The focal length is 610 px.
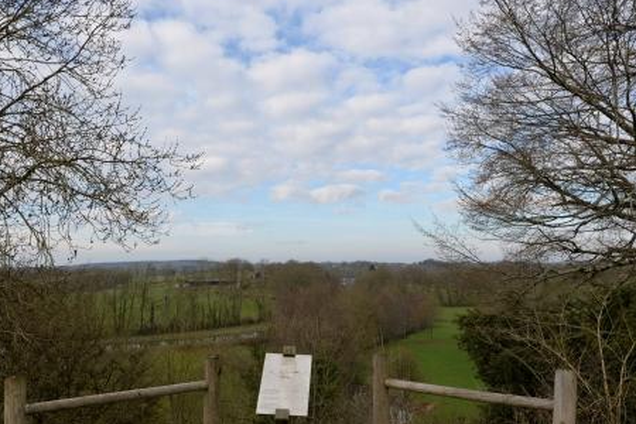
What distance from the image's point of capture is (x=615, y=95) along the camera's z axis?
12.0 metres

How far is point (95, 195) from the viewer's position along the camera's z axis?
8.59 m

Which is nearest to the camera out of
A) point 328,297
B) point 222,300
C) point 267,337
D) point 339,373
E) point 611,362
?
point 611,362

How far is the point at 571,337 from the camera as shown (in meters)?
9.83

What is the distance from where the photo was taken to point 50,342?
50.6 feet

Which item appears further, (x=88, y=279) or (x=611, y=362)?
(x=88, y=279)

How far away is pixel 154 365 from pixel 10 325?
16.0 metres

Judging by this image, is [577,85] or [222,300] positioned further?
[222,300]

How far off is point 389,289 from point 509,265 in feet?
112

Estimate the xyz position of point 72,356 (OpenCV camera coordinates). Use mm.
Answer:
(-7205, 4255, 17795)

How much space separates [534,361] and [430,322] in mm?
33688

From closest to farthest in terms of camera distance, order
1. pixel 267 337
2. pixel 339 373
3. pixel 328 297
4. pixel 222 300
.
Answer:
pixel 339 373 < pixel 267 337 < pixel 328 297 < pixel 222 300

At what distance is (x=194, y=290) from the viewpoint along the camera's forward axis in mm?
51708

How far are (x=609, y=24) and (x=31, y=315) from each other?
11.8m

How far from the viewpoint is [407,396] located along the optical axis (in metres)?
14.8

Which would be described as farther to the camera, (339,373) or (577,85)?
(339,373)

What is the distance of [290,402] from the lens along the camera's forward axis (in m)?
4.95

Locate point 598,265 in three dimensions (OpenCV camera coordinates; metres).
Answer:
(6.08, 1.15, 13.31)

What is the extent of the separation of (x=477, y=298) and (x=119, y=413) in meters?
11.4

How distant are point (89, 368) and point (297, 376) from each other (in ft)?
50.4

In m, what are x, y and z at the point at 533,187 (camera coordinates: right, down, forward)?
(4.51, -0.52, 12.82)

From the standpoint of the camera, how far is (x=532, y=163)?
491 inches

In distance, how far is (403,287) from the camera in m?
45.9
